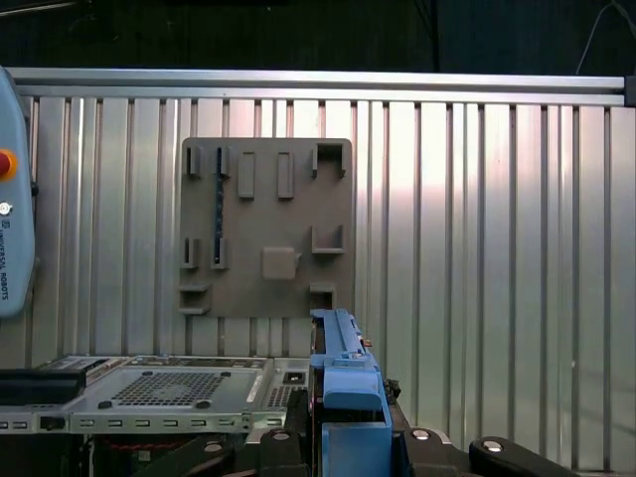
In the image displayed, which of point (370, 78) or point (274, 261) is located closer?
point (274, 261)

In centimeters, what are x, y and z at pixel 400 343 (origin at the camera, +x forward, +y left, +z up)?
(48.1, -10.2, -12.3)

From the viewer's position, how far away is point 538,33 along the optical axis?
133.3 centimetres

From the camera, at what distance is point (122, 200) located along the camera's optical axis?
48.3 cm

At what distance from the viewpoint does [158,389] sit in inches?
14.25

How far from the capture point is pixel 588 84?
48.7 centimetres

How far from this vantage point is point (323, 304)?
0.457 meters

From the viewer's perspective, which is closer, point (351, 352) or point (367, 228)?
point (351, 352)

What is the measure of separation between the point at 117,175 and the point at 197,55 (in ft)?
3.261

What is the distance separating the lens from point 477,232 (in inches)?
19.06

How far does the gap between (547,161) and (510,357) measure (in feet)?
0.814

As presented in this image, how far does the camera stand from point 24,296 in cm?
44.8

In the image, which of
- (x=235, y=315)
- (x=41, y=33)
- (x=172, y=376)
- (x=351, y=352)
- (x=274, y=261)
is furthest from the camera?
(x=41, y=33)

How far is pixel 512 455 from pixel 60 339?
0.532 metres

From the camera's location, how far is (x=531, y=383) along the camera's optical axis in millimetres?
481

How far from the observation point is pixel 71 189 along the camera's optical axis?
483 mm

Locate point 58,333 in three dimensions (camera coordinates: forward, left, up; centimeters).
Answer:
(47.9, 32.0, -11.1)

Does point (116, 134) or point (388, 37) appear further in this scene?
point (388, 37)

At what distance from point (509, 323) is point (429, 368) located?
4.44 inches

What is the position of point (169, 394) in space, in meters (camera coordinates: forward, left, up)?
(0.348, 0.133, -0.135)

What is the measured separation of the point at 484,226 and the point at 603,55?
4.297ft

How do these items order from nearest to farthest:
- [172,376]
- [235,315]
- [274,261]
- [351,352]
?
[351,352], [274,261], [172,376], [235,315]

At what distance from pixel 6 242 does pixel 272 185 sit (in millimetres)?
310
